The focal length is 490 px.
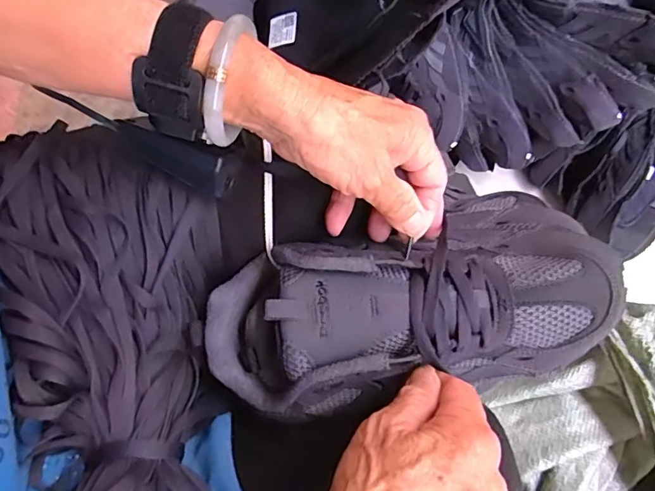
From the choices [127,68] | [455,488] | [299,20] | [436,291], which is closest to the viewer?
[455,488]

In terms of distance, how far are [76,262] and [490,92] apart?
58.4cm

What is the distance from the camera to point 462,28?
2.274ft

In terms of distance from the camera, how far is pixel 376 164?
255 millimetres

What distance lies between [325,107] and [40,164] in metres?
0.193

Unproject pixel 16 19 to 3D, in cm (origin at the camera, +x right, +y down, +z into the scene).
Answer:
(-14.4, -10.5, 22.9)

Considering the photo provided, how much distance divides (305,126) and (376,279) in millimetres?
99

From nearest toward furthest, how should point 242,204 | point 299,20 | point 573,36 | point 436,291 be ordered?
point 436,291
point 242,204
point 299,20
point 573,36

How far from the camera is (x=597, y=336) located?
286 millimetres

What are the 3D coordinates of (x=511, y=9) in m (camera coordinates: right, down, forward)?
(0.246, -0.316, 0.660)

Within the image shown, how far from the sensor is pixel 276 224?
1.057ft

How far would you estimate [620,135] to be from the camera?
2.378 feet

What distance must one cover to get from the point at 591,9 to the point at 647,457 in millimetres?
531

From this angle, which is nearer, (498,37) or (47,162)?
(47,162)

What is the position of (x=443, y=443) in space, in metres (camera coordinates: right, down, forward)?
(0.050, 0.085, 0.211)

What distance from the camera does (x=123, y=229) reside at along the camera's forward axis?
0.985ft

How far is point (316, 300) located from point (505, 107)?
1.725ft

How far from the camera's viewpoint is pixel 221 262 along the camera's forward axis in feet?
1.102

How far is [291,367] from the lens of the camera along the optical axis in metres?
0.272

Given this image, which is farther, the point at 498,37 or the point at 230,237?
the point at 498,37

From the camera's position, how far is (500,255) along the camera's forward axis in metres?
0.305

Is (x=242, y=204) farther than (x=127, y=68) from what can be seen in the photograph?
Yes

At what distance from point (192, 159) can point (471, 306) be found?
182mm
